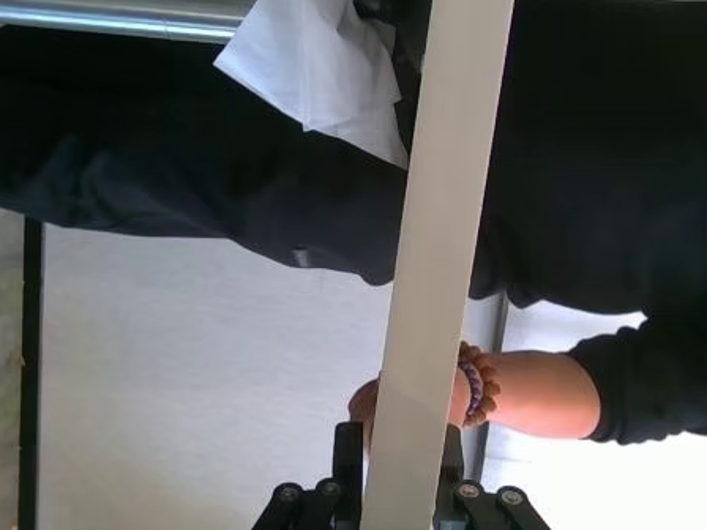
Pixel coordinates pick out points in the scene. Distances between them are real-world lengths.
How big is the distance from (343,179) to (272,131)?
84 millimetres

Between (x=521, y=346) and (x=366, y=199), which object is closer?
(x=366, y=199)

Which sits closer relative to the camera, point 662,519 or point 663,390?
point 663,390

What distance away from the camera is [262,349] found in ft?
4.18

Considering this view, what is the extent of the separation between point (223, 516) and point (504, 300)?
759 millimetres

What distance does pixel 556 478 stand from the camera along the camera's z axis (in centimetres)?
124.3

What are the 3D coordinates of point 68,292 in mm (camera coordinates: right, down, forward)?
(-606, 59, 1317)

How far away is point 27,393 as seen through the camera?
1.35m

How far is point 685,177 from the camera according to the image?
0.53 meters

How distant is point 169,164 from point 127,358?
82.6cm

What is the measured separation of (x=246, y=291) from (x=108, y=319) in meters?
0.31

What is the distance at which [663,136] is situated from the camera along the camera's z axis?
20.91 inches

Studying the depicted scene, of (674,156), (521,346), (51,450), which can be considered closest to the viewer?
(674,156)

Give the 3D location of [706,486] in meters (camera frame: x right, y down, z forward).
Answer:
(0.691, 0.434, 1.207)

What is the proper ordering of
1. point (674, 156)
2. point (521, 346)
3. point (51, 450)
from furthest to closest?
point (51, 450), point (521, 346), point (674, 156)

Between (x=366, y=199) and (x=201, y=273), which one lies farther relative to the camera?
(x=201, y=273)

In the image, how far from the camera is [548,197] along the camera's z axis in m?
0.57

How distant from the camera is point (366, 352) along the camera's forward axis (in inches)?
49.26

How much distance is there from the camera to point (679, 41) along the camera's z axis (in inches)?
21.64

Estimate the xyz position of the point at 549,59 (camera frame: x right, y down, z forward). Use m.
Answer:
(0.183, -0.192, 0.582)

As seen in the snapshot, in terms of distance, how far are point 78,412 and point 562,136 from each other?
47.20 inches

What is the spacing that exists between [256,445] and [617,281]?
0.93m

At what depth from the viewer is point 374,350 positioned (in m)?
1.25
